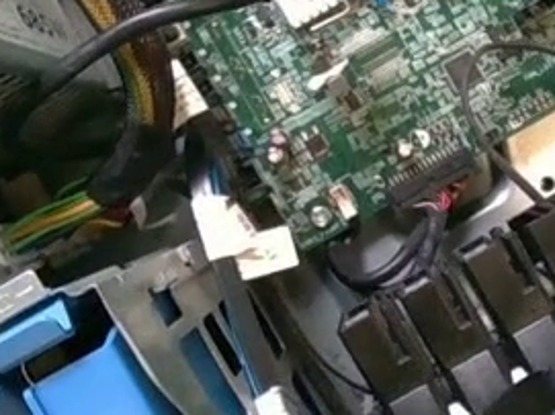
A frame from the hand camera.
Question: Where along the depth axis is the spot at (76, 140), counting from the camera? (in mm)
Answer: approximately 286 millimetres

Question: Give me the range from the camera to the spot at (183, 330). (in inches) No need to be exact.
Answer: approximately 8 inches

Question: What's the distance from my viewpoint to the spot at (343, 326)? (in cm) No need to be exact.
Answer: approximately 24 centimetres

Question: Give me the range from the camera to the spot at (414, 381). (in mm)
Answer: approximately 229 millimetres

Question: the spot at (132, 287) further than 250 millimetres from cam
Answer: no

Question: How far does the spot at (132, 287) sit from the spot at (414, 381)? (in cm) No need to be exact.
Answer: approximately 9 centimetres

